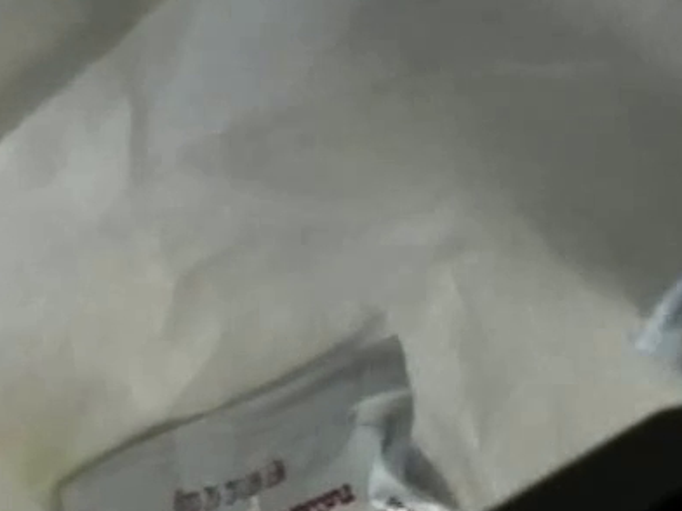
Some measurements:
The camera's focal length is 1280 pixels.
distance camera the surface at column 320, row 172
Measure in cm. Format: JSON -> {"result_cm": 18.4}
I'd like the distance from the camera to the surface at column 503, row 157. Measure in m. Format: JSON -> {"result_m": 0.172}
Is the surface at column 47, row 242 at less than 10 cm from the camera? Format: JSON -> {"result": false}
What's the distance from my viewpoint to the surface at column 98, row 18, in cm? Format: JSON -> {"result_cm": 19.1}
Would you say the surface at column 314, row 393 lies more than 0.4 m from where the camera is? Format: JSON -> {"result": false}
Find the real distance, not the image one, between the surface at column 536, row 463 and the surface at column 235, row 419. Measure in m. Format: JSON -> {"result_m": 0.047}
